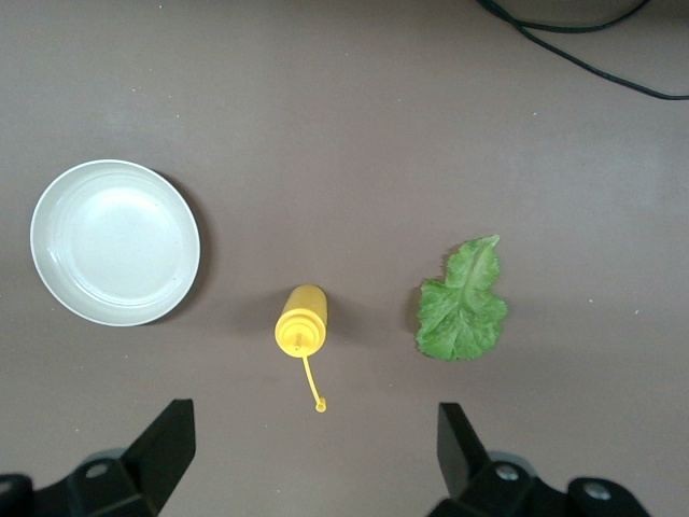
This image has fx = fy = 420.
Does the lettuce leaf appear to the left or to the right of the yellow squeeze bottle in the frame?
Right
Would the gripper's fingertips pass the yellow squeeze bottle on a forward move of 100 mm?
No
